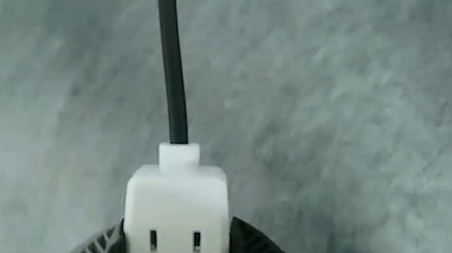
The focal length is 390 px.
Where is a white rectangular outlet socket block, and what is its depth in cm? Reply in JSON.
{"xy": [177, 205], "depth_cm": 11.4}
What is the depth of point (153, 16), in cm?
19.5
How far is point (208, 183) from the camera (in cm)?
11.4
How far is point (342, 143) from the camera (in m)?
0.201
